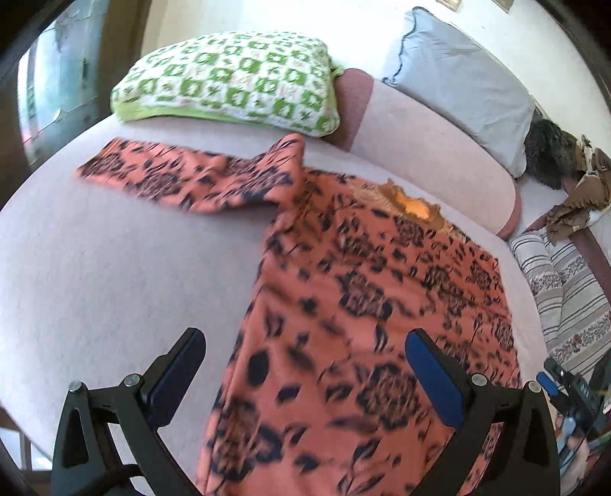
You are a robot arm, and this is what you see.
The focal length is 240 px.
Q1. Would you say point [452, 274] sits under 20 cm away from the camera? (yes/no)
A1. No.

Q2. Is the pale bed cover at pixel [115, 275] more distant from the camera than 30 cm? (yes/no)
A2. No.

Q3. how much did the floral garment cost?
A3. i can't tell its price from the photo.

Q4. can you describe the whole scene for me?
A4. a coral-colored garment with dark flowers is spread over a light bed, one sleeve stretched out to the left. behind it are a green and white pillow, a grey-blue pillow and a padded pinkish backrest. black gripper fingers reach in from the bottom, and another gripper shows at the right edge.

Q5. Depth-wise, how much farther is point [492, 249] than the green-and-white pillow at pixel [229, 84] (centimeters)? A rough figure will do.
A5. 20 cm.

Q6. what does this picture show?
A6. a gripper's view of an orange-red floral garment laid out on a pale bed, with pillows along the far side.

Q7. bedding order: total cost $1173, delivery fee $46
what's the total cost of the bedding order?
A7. $1173

